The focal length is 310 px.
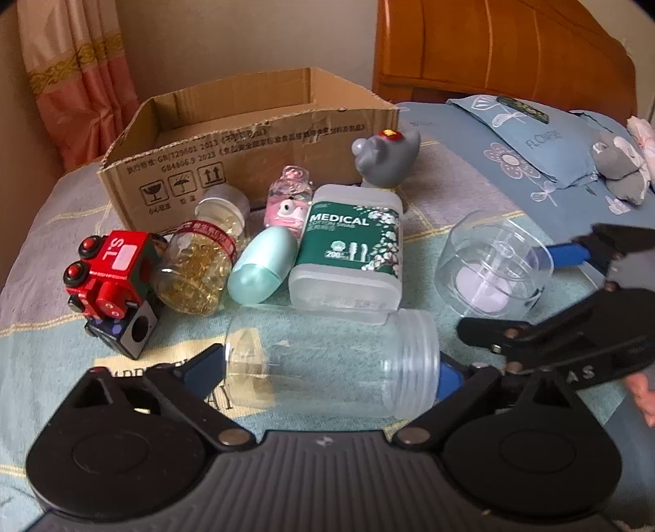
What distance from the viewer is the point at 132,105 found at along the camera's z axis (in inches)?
22.36

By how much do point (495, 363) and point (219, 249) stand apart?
0.184m

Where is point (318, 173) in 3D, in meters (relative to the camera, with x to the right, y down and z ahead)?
(-0.005, -0.086, 0.250)

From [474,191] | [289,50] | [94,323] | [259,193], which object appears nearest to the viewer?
[94,323]

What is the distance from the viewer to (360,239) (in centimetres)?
17.2

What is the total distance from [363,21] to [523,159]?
2.106ft

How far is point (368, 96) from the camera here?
26.5 cm

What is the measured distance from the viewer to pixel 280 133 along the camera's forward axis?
211 mm

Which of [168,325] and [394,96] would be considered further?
[394,96]

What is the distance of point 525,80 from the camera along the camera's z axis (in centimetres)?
73.7

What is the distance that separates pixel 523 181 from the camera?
516mm

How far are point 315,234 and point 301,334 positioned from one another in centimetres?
7.4

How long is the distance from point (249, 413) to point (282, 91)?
1.411ft

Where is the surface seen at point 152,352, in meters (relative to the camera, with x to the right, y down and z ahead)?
(-0.108, 0.049, 0.167)

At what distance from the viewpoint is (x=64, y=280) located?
0.128 metres

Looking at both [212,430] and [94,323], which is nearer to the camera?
[212,430]

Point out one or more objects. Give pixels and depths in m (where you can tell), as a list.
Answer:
- clear plastic jar [332, 360]
- MEDICAL swab box [348, 250]: 0.167 m

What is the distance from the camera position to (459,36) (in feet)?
2.051
